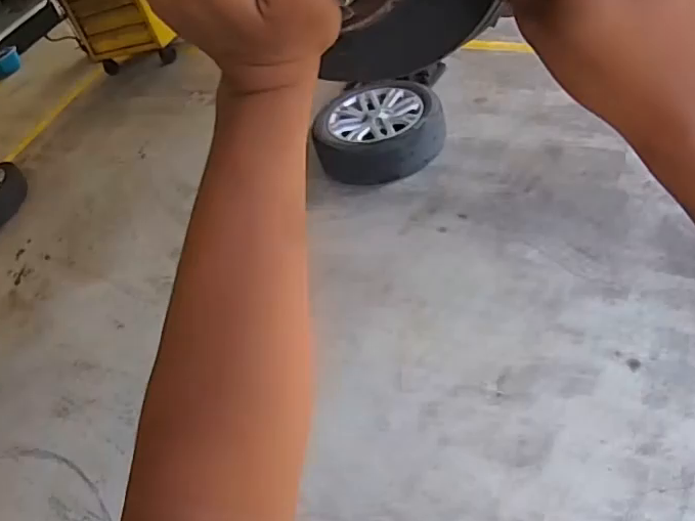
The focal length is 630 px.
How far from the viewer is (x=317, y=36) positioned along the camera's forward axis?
291 mm

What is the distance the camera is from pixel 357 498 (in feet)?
5.363

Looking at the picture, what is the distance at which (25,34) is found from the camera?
5.190m

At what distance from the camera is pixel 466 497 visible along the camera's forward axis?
5.085 ft

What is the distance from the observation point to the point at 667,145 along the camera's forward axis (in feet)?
0.755

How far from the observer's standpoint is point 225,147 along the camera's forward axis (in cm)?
32.3

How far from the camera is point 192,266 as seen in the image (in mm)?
324

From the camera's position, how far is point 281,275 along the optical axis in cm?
32.5

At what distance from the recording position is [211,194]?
1.060ft
